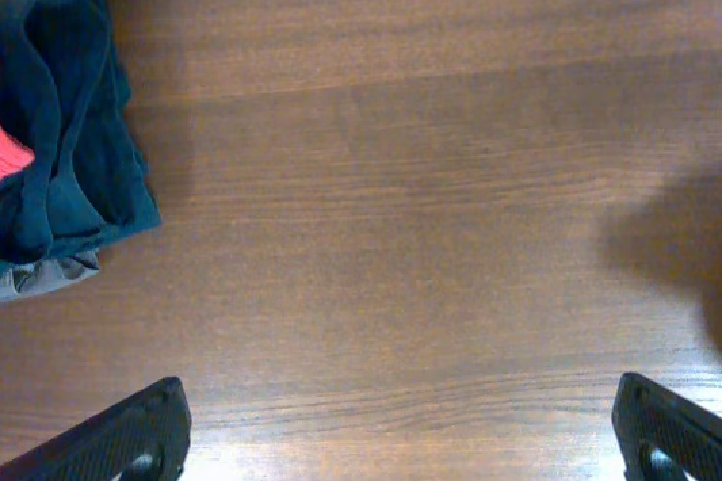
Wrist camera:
What's the distance from my viewpoint to the navy garment at 73,203? Measure in millimetres. Digits only.
297

How much left-right adjustment before the fingers are lined up with the navy garment at 73,203? Measure in millimetres. Digits only. Count right as positive.
-225

